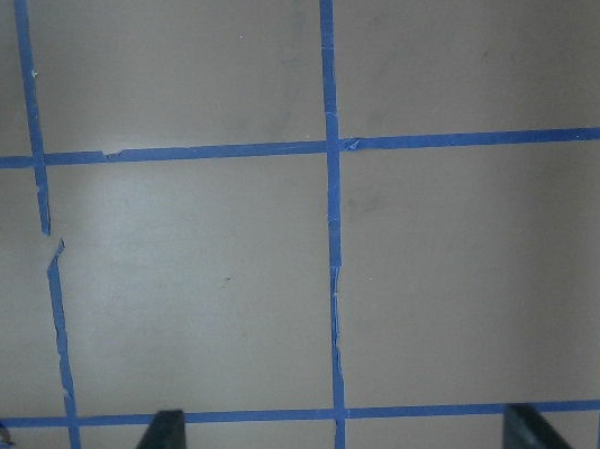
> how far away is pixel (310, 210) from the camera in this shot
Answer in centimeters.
About 43.9 centimeters.
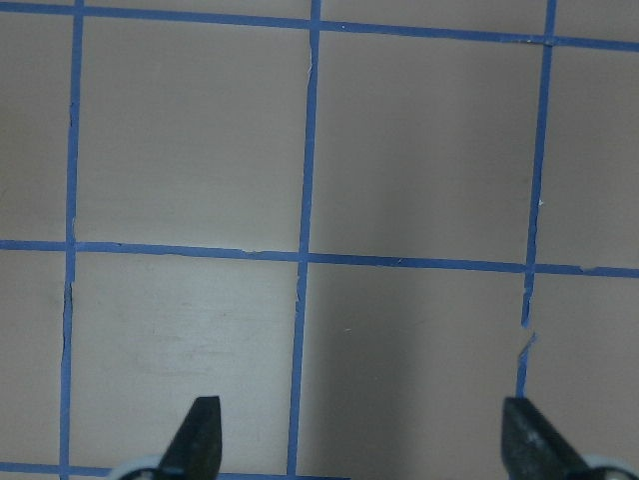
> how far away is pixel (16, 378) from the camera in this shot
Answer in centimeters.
About 48.2 centimeters.
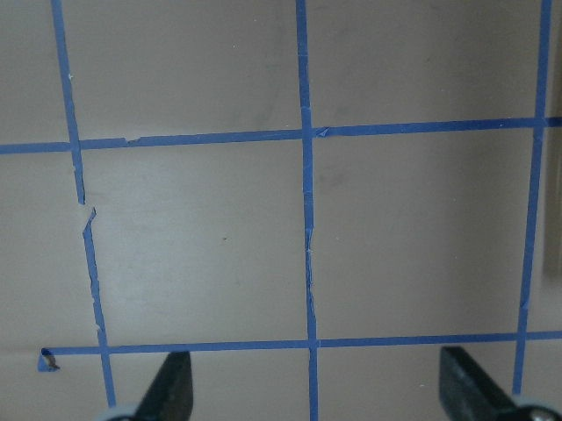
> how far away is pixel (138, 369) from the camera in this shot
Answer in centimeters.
About 48.6 centimeters.
